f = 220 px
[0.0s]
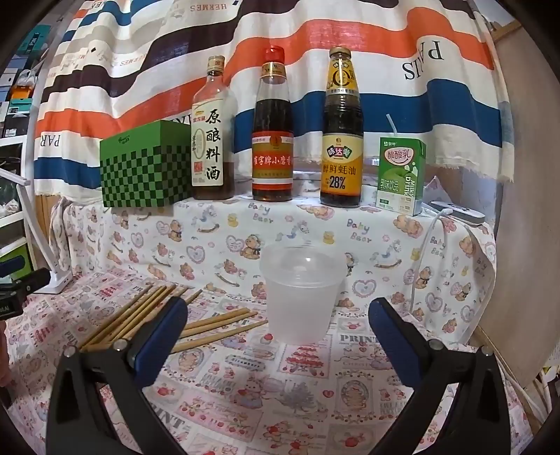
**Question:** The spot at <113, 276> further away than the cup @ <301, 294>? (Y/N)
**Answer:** Y.

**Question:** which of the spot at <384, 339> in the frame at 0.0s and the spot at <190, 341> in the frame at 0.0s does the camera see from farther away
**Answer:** The spot at <190, 341> in the frame at 0.0s.

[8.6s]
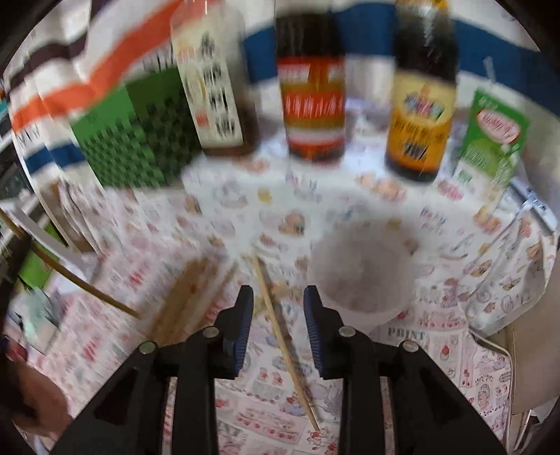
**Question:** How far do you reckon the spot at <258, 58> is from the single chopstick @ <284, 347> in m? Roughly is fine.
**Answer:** 0.31 metres.

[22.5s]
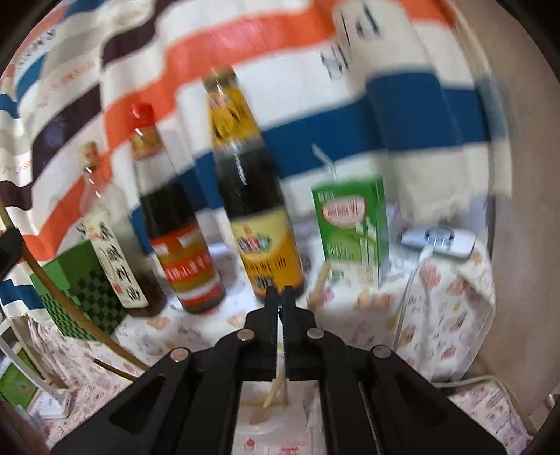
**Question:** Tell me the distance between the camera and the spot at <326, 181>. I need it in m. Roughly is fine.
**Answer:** 0.23 metres.

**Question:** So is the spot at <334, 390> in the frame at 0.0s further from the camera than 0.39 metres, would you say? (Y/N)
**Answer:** N.

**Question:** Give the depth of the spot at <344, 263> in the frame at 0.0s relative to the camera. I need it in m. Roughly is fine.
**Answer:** 0.22 metres.

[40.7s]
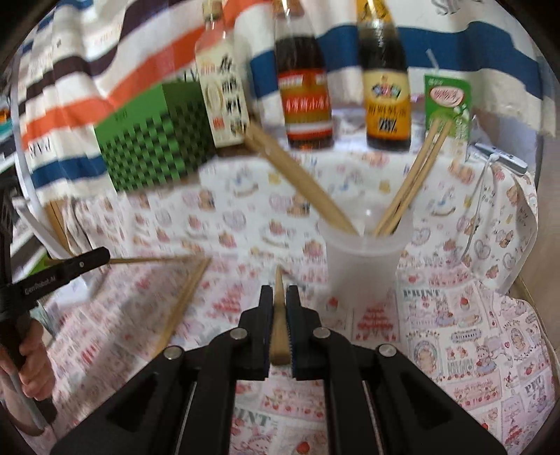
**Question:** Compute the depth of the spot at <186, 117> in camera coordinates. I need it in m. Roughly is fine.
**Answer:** 0.23 metres.

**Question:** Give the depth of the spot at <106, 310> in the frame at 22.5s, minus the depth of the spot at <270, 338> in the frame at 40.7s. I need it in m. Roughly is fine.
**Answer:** 0.14 metres.

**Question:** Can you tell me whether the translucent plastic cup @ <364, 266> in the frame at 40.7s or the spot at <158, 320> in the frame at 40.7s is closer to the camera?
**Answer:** The translucent plastic cup @ <364, 266> in the frame at 40.7s.

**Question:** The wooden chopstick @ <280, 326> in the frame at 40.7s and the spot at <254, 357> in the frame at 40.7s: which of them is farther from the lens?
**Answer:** The wooden chopstick @ <280, 326> in the frame at 40.7s.

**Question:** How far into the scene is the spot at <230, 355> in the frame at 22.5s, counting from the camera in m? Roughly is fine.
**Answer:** 0.07 metres.

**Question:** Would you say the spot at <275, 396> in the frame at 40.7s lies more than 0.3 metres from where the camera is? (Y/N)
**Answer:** N.

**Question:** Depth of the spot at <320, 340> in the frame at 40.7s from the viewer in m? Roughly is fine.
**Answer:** 0.07 metres.

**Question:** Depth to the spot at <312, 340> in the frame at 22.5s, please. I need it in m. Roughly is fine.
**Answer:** 0.08 metres.

